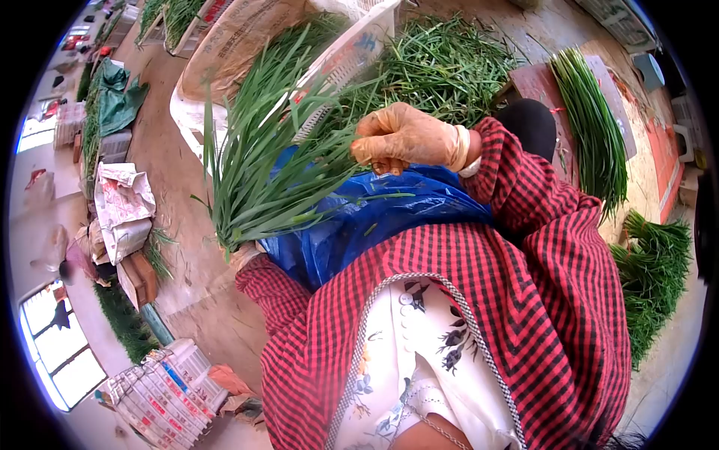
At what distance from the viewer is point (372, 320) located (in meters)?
0.211

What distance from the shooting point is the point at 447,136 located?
20.4 cm

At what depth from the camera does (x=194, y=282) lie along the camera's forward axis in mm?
1158

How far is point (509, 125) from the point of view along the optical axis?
31.9 cm

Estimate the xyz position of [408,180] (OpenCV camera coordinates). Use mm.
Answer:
(89, -92, 438)

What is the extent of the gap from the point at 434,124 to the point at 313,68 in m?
0.340

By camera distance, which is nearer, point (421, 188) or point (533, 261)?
point (533, 261)

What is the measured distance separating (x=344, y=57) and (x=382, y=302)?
1.785 feet

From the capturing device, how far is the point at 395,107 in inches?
8.50

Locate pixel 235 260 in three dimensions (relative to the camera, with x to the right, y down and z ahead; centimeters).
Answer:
(-26.4, 6.6, 42.3)

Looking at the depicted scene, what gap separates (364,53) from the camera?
1.623 feet

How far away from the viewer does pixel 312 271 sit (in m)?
0.398

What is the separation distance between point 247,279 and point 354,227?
228 mm

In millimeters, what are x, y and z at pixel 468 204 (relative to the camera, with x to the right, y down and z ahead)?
(173, -38, 345)

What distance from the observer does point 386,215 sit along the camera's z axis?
1.208 feet

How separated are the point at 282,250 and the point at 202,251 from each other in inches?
39.30

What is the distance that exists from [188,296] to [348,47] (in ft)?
5.506

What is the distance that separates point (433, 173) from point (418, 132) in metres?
0.231

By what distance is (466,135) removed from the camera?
0.203 meters

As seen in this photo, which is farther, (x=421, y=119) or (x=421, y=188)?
(x=421, y=188)
